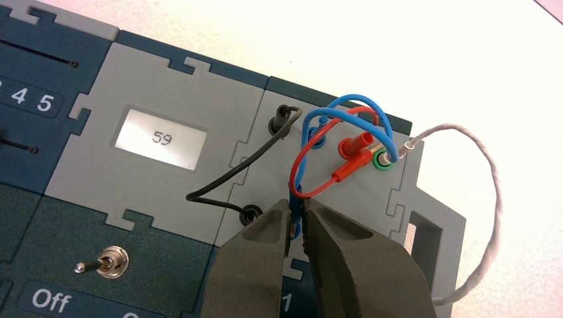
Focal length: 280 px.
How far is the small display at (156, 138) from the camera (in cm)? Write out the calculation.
Physical size ≈ 5.0 cm
Edge pixels: (121, 127), (201, 152)
Apparent size = √((201 - 121)² + (152 - 127)²) = 84 px
Depth = focal length · physical size / apparent size = 280 · 5.0 / 84 = 16.7 cm
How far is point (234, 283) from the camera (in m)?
0.070
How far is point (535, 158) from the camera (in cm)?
28.0
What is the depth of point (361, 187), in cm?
17.7
